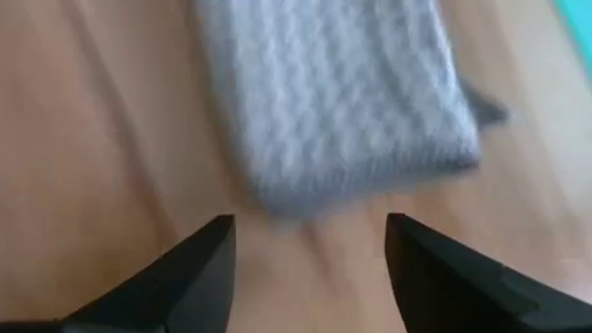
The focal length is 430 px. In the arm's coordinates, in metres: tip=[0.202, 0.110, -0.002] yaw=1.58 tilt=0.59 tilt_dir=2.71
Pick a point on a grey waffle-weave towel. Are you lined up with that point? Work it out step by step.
Grey waffle-weave towel: pixel (307, 142)
Spot straight below the gripper: (299, 231)
Gap right in the picture ~ 0.001 m
Gap up in the picture ~ 0.025 m
Picture right, in the arm's axes = (cos(yaw), sin(yaw)) = (cos(1.58), sin(1.58)) = (-0.009, 1.000)
Picture up, in the arm's axes = (-sin(yaw), cos(yaw)) = (-1.000, -0.009)
Move = gap right * picture right + gap up * picture up = 0.001 * (-0.009, 1.000) + 0.025 * (-1.000, -0.009) = (-0.025, 0.001) m
Goal = tip + move = (0.202, 0.110) + (-0.025, 0.001) = (0.177, 0.111) m
Length of the move = sqrt((-0.025)**2 + 0.001**2) = 0.025 m
Lined up (within 0.02 m)? 0.025 >= 0.02, so no
